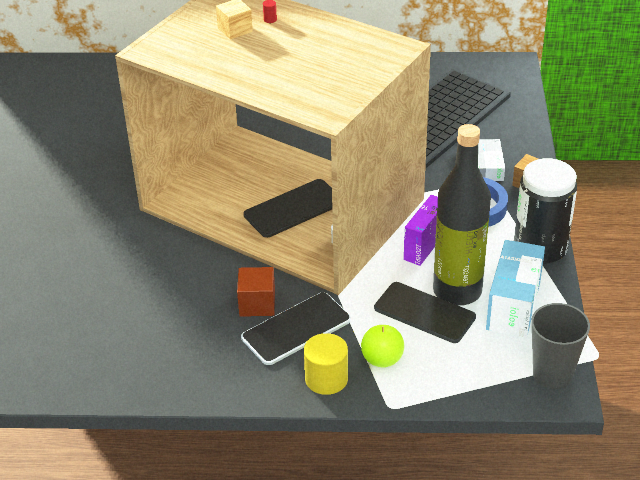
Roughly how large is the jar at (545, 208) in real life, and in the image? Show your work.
Actual size ~ 13.2 cm
Endpoints: (541, 245), (551, 159)
Size in pixels = sqrt((551 - 541)**2 + (245 - 159)**2) = 87 px
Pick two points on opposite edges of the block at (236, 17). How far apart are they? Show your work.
Actual size ~ 5.5 cm
Endpoints: (217, 22), (251, 15)
Size in pixels = sqrt((251 - 217)**2 + (22 - 15)**2) = 35 px
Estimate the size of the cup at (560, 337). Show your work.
Actual size ~ 12.0 cm
Endpoints: (560, 303), (560, 388)
Size in pixels = 388 - 303 = 85 px
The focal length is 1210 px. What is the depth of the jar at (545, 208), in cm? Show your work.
Depth = focal length * actual size / size in pixels = 1210 * 13.2 / 87 = 183.6 cm
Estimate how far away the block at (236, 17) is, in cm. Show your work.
Depth = focal length * actual size / size in pixels = 1210 * 5.5 / 35 = 190.1 cm
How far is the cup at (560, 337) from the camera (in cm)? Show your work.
Depth = focal length * actual size / size in pixels = 1210 * 12.0 / 85 = 170.8 cm
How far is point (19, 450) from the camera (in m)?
2.834
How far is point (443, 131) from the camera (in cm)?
215.0
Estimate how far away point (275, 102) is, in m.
1.726
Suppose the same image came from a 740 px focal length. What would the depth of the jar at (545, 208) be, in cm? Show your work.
Depth = focal length * actual size / size in pixels = 740 * 13.2 / 87 = 112.3 cm
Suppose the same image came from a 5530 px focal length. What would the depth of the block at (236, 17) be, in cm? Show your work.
Depth = focal length * actual size / size in pixels = 5530 * 5.5 / 35 = 869.0 cm
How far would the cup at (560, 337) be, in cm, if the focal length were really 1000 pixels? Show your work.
Depth = focal length * actual size / size in pixels = 1000 * 12.0 / 85 = 141.2 cm
